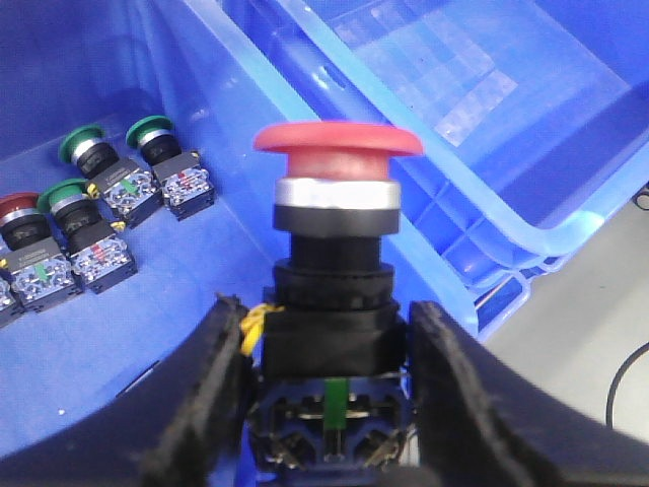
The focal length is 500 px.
Measured from the camera, the closer of the blue crate at pixel column 184, row 61 and the red button at pixel column 337, row 142 is the red button.
Measured from the camera, the closer of pixel column 215, row 387 and pixel column 406, row 418 is pixel column 215, row 387.
Measured from the camera, the closer of pixel column 15, row 331 and pixel column 513, row 18 is pixel column 15, row 331.
Measured from the camera, the closer of pixel column 238, row 399 and pixel column 619, row 262 is pixel column 238, row 399.
